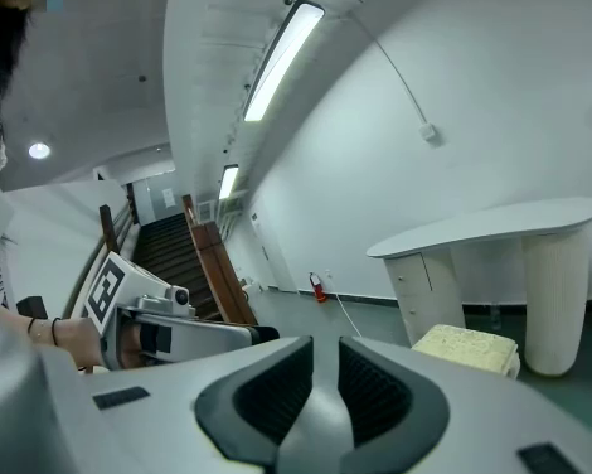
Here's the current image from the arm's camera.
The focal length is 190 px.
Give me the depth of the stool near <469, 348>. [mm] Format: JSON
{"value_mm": 418}
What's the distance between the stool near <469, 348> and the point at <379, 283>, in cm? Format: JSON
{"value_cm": 127.5}
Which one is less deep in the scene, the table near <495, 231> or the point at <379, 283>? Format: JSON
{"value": "table near <495, 231>"}
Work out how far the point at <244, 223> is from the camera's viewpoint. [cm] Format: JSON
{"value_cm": 425.4}
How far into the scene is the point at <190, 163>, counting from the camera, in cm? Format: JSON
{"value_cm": 256.3}
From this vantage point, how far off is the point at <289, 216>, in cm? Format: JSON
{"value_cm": 259.9}
